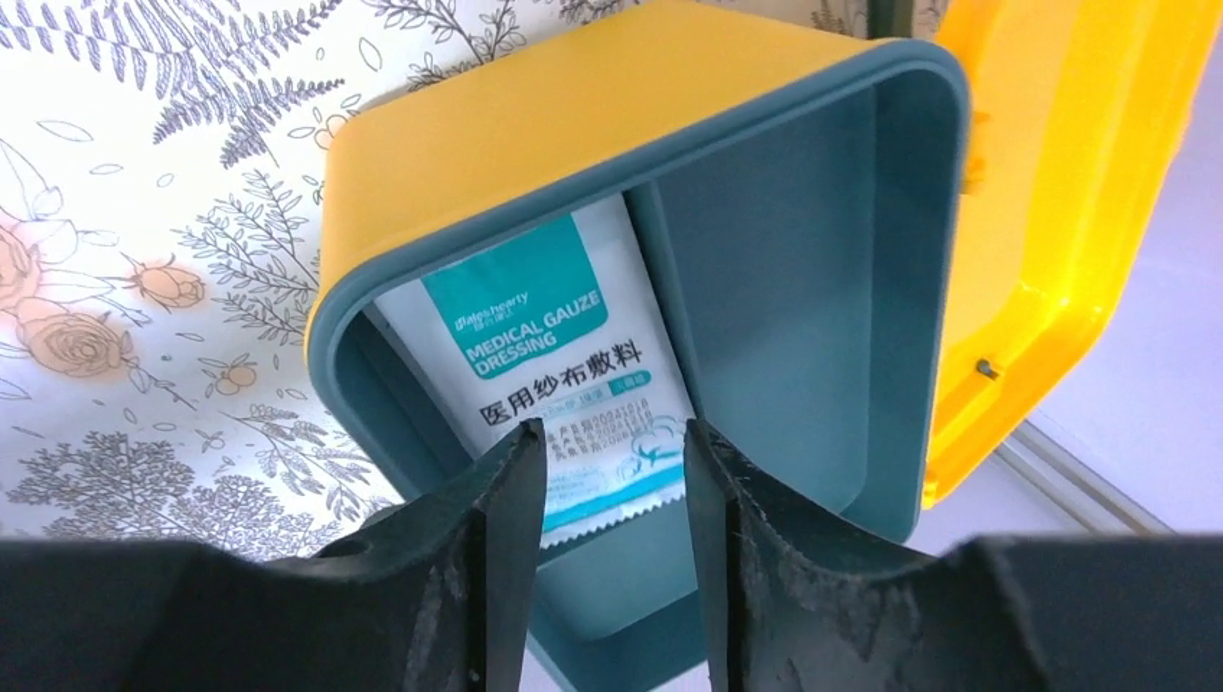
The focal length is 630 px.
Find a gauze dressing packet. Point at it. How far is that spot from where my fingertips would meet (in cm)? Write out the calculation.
Where the fingertips would meet: at (613, 430), depth ≈ 14.9 cm
Gauze dressing packet: at (528, 325), depth ≈ 14.8 cm
Ahead = object depth − fingertip depth = 14.8 − 14.9 = -0.1 cm
Right of the fingertips ≈ -2.0 cm
Down from the fingertips ≈ -2.5 cm
Total distance = √(ahead² + right² + down²) = √((-0.1)² + (-2.0)² + (-2.5)²) = 3.2 cm
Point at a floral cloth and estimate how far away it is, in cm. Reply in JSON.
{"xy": [180, 101], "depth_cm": 19.3}
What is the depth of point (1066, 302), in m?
0.324
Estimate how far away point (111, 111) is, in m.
0.188
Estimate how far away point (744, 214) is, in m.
0.167
